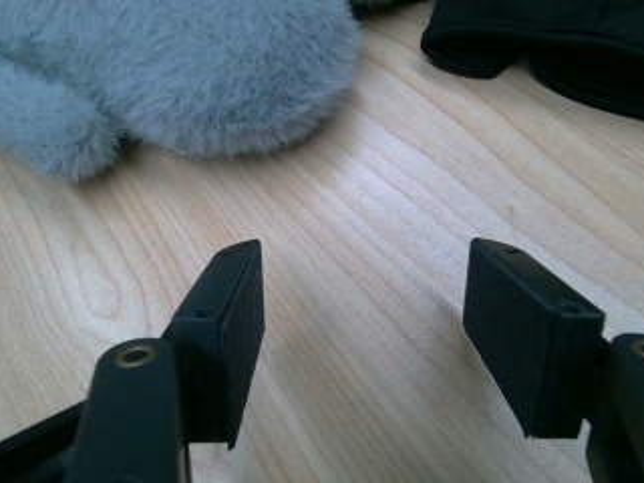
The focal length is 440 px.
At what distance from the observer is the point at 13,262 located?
13.5 centimetres

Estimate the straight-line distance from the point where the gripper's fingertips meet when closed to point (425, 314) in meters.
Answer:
0.022

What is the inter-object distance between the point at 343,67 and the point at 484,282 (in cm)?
7.8

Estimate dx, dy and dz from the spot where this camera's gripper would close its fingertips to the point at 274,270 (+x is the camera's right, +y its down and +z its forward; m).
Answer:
(-0.024, 0.002, 0.013)

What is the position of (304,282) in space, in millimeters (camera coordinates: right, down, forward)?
(-5, 12, 123)

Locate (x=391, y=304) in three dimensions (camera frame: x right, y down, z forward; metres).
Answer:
(0.019, 0.017, 0.118)

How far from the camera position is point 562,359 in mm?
66

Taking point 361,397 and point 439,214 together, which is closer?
point 361,397

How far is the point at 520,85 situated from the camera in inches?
5.79

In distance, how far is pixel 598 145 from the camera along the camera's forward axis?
5.26 inches

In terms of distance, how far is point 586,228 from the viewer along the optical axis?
4.79 inches

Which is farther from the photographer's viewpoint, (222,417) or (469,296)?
(469,296)

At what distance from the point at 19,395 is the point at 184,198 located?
0.070 m

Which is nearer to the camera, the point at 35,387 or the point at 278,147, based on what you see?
the point at 35,387

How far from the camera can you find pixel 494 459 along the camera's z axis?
0.099 metres

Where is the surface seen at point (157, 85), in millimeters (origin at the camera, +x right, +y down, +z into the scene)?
(-46, -44, 123)

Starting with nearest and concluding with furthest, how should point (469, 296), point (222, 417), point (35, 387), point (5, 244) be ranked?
point (222, 417), point (469, 296), point (35, 387), point (5, 244)

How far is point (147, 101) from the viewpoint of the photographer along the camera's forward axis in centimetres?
12.5

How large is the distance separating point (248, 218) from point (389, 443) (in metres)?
0.074

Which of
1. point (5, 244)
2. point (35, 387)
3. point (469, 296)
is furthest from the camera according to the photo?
point (5, 244)

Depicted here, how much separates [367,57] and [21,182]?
0.128m

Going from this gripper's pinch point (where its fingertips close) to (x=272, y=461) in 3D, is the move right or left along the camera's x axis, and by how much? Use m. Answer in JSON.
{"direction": "left", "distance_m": 0.022}

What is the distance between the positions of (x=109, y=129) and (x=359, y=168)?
7.7cm

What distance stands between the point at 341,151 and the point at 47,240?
3.81 inches

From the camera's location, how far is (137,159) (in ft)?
0.487

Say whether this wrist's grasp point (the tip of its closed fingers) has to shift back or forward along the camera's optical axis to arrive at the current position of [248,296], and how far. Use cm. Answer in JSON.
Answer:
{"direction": "back", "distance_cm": 2.9}

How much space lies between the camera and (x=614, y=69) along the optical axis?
134 millimetres
